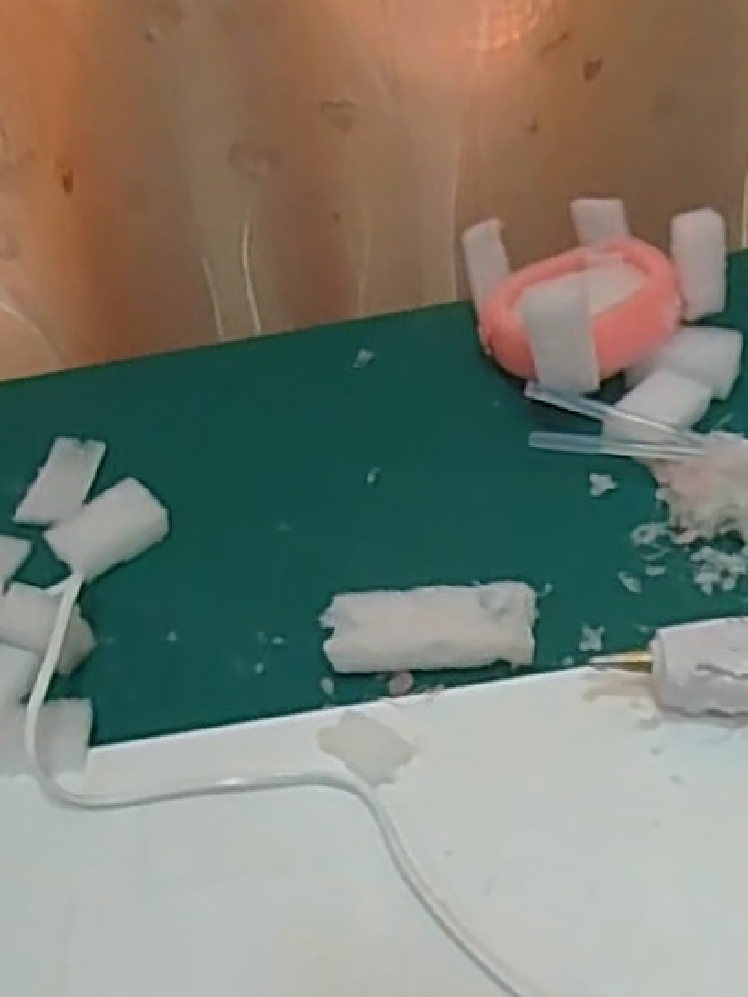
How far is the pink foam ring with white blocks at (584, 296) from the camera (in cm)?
66.1
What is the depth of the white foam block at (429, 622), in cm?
52.6
